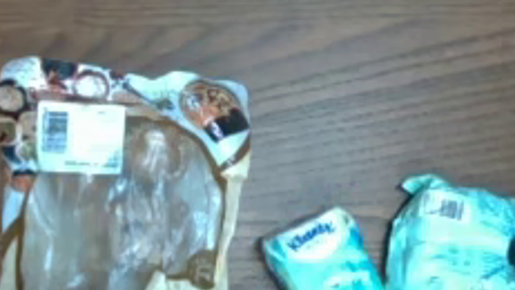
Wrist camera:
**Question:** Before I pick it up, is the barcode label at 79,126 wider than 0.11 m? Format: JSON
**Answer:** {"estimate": false}

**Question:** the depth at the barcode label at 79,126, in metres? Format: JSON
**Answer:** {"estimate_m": 0.410}

